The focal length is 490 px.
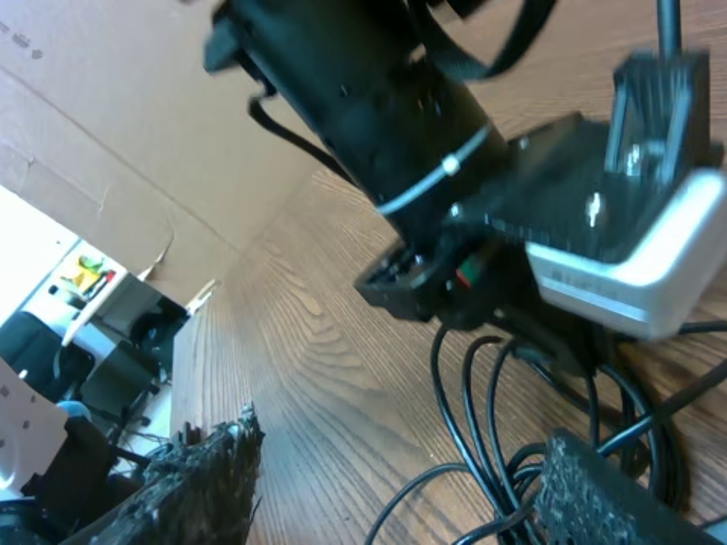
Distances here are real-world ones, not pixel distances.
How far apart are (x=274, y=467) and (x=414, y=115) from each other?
35.7 centimetres

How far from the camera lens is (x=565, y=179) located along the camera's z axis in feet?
0.44

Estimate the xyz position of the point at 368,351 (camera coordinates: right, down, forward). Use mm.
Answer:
(6, 69, 430)

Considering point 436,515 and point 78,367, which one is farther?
point 78,367

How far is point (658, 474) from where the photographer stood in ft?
0.63

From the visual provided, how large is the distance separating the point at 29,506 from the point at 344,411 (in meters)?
0.23

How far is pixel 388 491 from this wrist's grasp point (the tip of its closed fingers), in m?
0.24

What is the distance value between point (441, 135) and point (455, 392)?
7.91 inches

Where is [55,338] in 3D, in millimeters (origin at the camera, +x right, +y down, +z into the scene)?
(-2124, 456, 3579)

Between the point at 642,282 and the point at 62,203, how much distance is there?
3.126ft

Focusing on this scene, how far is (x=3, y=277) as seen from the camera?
3.49 m

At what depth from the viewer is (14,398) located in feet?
1.18

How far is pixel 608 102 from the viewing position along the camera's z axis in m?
0.39

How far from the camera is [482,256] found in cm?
16.7

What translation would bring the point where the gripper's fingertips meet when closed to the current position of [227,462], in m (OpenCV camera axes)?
(-0.029, -0.005, -0.015)

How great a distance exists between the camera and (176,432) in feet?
2.14

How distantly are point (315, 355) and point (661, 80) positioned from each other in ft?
1.40

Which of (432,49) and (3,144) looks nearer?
(432,49)

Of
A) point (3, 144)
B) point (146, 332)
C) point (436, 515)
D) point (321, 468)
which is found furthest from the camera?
point (146, 332)

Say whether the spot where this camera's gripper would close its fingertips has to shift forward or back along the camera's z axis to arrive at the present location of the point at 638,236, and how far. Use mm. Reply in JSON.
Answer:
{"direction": "forward", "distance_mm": 19}

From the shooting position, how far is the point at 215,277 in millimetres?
981

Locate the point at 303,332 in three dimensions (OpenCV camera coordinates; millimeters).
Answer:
(-65, 66, 553)

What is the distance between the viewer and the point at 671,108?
4.55 inches

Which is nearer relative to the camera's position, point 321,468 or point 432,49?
point 432,49

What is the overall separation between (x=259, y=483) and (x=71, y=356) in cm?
375.9

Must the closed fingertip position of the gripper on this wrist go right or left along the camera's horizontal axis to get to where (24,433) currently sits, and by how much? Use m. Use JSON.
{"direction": "left", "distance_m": 0.245}

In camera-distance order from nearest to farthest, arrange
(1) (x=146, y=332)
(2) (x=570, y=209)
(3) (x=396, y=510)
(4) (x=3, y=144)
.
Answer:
(2) (x=570, y=209) → (3) (x=396, y=510) → (4) (x=3, y=144) → (1) (x=146, y=332)
